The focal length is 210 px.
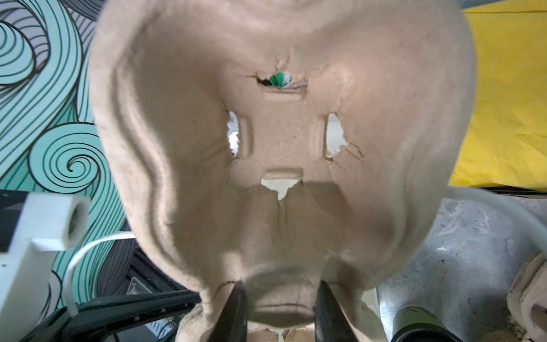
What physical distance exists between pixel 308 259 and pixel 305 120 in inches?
2.21

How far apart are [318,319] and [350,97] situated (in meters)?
0.076

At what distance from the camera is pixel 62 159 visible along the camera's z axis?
1.390ft

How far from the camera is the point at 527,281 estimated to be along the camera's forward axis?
9.10 inches

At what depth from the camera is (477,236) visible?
30.2 centimetres

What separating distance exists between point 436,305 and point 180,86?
0.419 m

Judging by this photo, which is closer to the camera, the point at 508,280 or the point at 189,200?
the point at 189,200

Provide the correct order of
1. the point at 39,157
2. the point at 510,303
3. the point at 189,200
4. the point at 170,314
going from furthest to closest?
the point at 39,157 → the point at 510,303 → the point at 170,314 → the point at 189,200

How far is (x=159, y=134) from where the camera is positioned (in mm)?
70

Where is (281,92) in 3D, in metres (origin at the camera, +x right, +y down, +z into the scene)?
(0.004, -0.032, 0.093)

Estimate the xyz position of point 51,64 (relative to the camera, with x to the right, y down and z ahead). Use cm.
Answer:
(-37.6, -16.8, 38.0)

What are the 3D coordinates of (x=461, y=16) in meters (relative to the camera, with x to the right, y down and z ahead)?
(0.050, -0.039, 0.056)

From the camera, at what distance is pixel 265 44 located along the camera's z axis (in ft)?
0.216

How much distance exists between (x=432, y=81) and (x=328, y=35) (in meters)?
0.034

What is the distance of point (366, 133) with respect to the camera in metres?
0.083

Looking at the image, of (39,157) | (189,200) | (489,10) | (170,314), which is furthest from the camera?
(39,157)

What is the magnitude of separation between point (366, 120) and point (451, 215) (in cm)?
34.4

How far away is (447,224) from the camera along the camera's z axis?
319 mm

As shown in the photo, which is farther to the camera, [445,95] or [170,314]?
[170,314]

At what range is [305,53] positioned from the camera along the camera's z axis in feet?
0.229

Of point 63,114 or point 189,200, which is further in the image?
point 63,114

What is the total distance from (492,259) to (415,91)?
37.5 centimetres

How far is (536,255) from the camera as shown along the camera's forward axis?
0.237 metres
